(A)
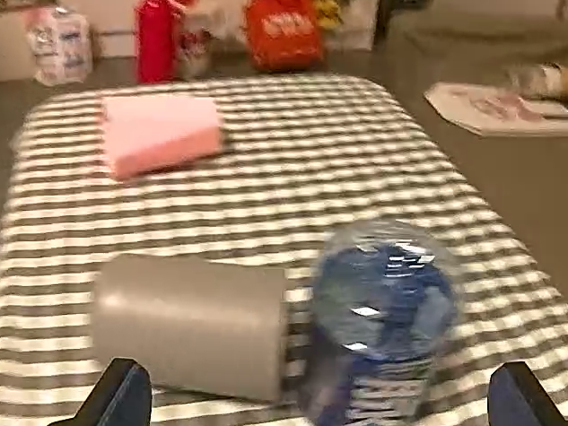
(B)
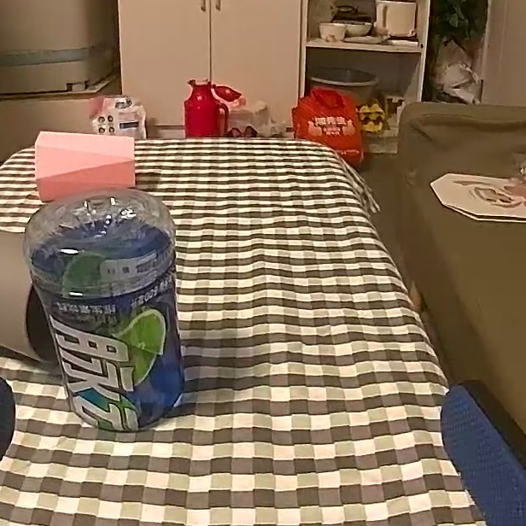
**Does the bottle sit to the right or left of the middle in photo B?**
left

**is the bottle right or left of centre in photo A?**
right

